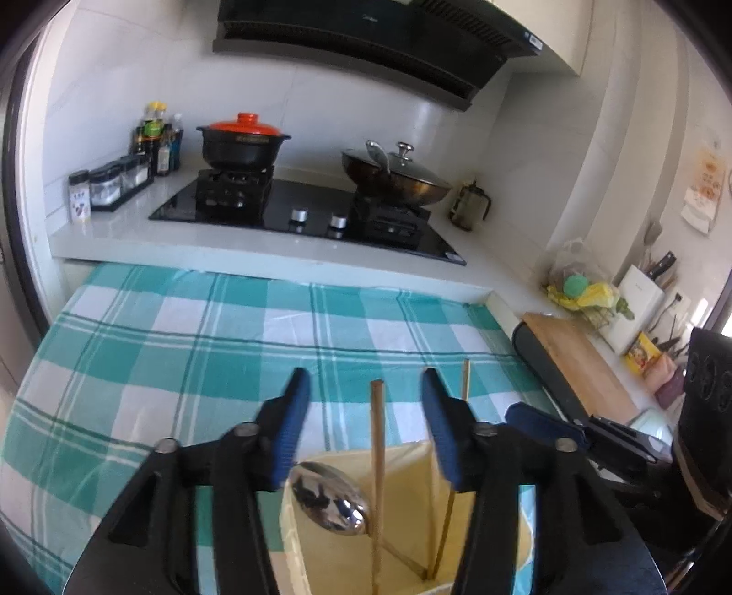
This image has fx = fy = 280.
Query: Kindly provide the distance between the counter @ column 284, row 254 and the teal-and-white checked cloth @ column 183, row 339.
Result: 22.8 cm
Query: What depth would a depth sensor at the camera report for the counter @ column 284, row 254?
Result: 48.0 cm
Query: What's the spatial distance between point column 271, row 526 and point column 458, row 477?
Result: 23.7 cm
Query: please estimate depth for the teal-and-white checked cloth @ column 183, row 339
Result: 33.2 cm
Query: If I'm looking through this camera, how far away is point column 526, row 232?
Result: 77.8 cm
